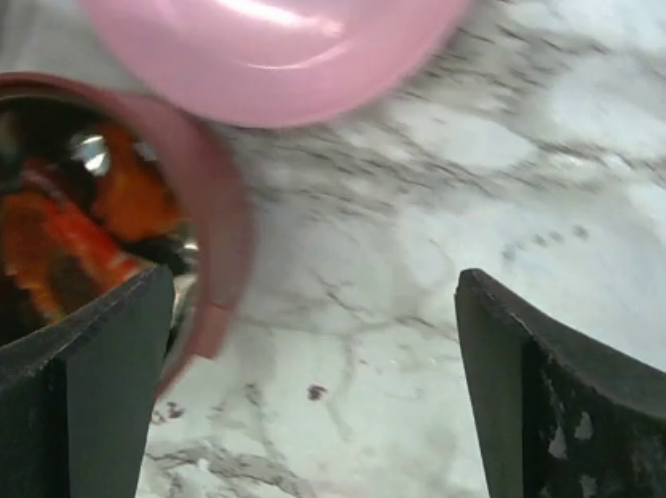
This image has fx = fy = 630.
Along the viewing direction, how far away is the spot at pixel <320, 209>? 316 mm
Does the camera see the spot at pixel <585, 487> from a shorter distance than the spot at pixel <379, 26>? yes
Looking at this photo, what's the depth of the spot at pixel <539, 380>? 90 mm
The spot at pixel <614, 395> is it farther from camera than the spot at pixel <578, 85>? no
Q: distance between the spot at pixel <585, 487> and the spot at pixel <320, 209>? 249 mm
Where along the depth axis is the spot at pixel <486, 58>, counting from the camera? 293 mm
